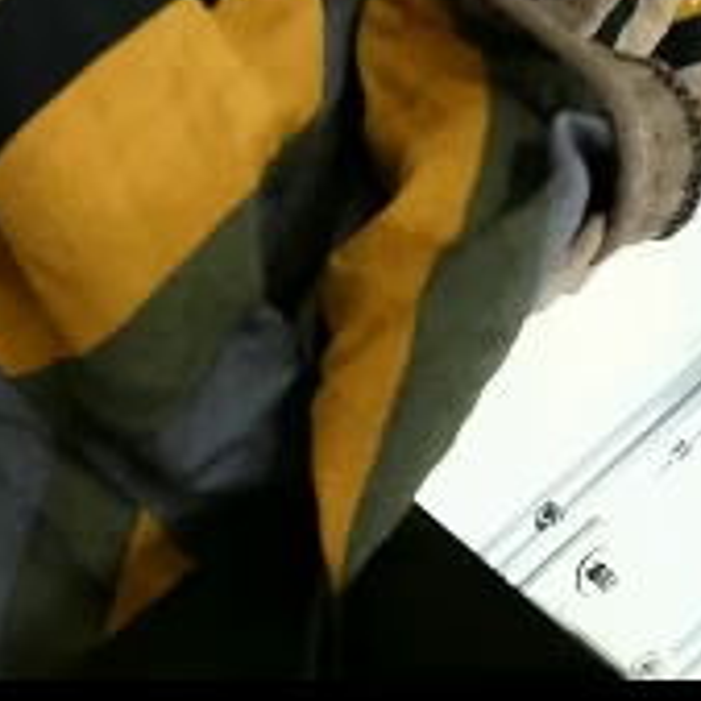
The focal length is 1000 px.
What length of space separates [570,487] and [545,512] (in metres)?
0.013

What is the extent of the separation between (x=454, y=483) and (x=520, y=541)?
0.126ft

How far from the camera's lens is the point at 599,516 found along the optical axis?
1.191 feet

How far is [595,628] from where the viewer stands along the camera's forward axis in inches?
14.52

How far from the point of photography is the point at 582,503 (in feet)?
1.191

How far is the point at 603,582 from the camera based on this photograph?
364mm

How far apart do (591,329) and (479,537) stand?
0.271ft

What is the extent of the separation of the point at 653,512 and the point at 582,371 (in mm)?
72

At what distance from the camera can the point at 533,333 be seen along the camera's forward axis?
0.335 m

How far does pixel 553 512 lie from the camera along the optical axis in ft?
1.182

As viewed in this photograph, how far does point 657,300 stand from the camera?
35.9 centimetres

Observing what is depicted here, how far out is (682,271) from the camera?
0.361 meters

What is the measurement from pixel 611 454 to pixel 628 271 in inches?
2.72

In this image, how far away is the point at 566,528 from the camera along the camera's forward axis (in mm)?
359

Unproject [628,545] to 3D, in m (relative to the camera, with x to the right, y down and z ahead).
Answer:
(0.104, 0.073, 0.378)

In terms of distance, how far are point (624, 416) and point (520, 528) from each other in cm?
5.7

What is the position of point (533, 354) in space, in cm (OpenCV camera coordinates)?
(6.1, 0.1, 33.8)

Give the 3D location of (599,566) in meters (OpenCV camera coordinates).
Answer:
(0.090, 0.078, 0.362)
